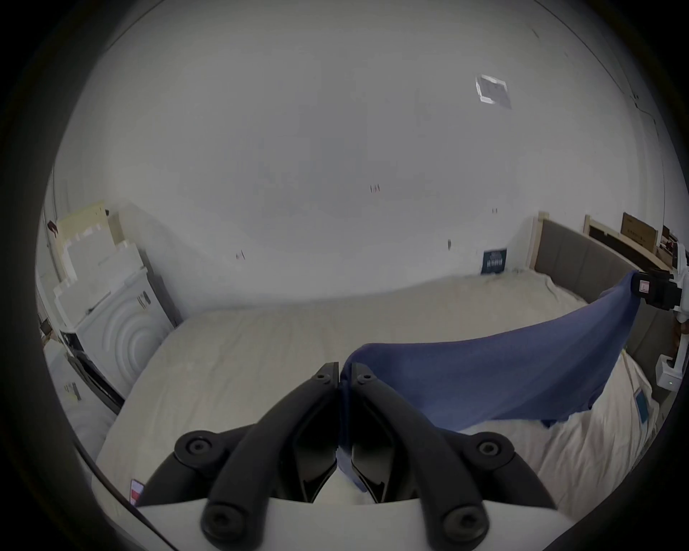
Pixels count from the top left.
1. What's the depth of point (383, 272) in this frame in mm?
913
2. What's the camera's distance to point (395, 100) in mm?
578
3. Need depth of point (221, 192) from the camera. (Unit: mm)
719
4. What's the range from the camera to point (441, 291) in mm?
832
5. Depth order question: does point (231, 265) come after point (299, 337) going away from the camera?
yep
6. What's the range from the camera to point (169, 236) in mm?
788
